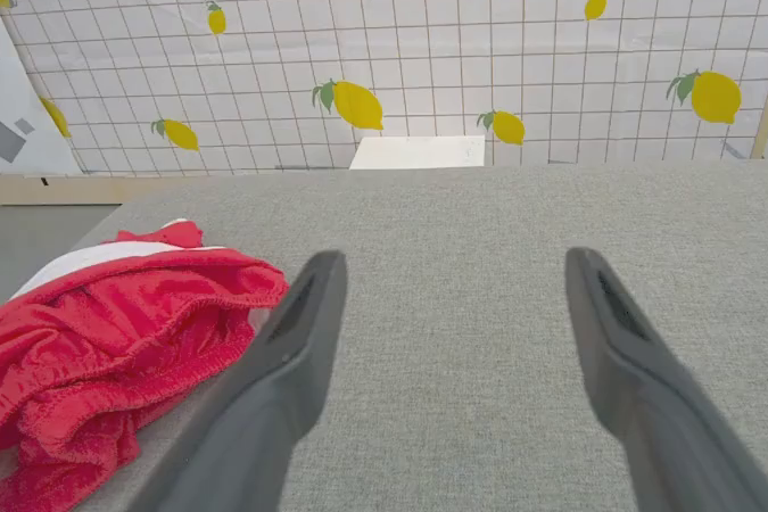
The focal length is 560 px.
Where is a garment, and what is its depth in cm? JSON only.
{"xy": [125, 323], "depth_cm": 26.4}
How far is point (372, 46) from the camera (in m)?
0.90
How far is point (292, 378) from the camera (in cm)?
8.3
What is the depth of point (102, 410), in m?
0.23
